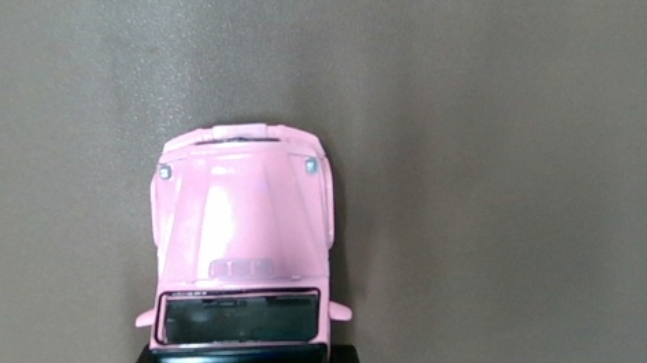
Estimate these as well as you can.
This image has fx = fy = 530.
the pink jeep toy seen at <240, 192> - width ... 5.1 centimetres
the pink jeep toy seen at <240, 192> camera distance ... 14.3 centimetres
